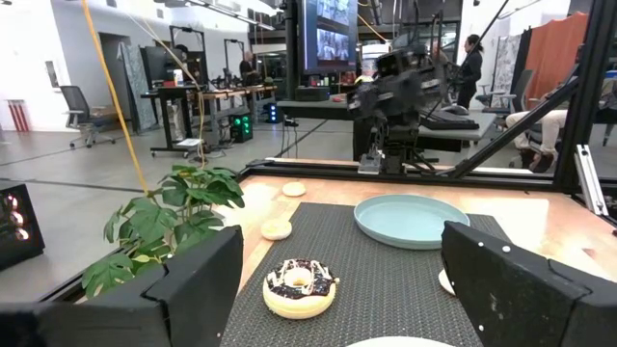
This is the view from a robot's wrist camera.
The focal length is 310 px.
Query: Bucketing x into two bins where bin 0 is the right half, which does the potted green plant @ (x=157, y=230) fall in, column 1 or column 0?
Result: Column 1
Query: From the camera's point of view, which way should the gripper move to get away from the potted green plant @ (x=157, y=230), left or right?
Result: Right
